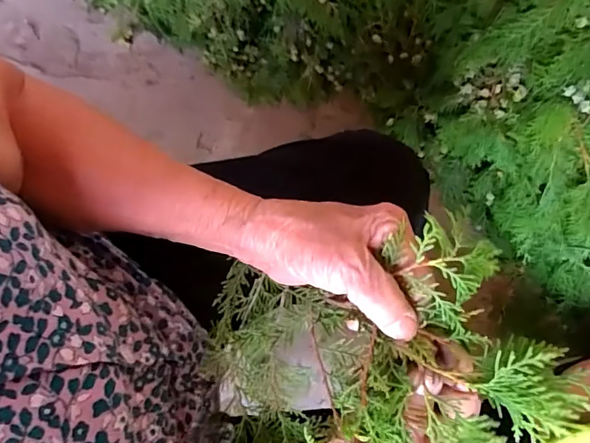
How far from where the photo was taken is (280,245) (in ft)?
0.870

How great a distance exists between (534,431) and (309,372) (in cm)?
12.8

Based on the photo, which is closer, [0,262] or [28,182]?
[0,262]

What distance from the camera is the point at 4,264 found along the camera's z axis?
0.779 feet

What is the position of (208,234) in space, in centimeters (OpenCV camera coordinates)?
(-5.1, 0.9, 29.1)

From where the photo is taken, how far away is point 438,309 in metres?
0.254

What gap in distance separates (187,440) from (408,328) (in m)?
0.202

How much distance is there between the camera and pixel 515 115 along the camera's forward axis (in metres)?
0.655

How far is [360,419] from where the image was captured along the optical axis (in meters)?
0.246

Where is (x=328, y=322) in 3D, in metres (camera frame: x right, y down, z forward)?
(0.022, 0.063, 0.283)

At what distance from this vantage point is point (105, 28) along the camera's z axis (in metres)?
1.018

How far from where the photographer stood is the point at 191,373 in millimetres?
370

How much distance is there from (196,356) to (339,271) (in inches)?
7.30

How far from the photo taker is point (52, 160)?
0.307 m

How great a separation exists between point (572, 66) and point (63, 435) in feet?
2.232

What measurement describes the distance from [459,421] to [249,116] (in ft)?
2.520

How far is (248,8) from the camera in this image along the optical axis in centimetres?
89.6

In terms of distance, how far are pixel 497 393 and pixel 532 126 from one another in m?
0.521

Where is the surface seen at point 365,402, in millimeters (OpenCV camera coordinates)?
(40, 100, 247)
